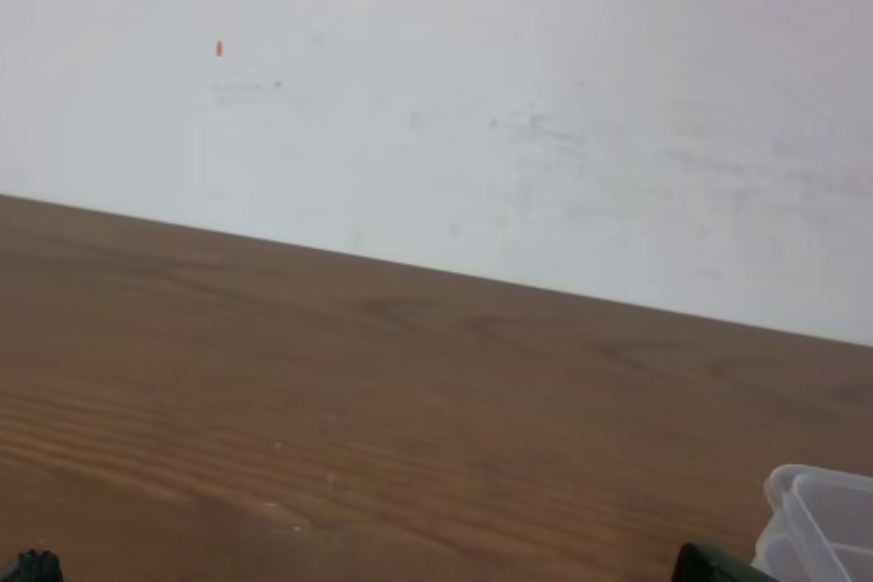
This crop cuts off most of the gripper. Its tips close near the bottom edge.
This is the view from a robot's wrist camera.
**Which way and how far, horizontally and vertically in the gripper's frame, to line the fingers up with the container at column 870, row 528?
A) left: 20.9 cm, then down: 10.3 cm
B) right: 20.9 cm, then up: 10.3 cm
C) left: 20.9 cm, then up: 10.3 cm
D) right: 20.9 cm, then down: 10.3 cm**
D

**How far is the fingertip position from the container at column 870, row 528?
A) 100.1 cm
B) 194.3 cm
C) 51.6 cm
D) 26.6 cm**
D

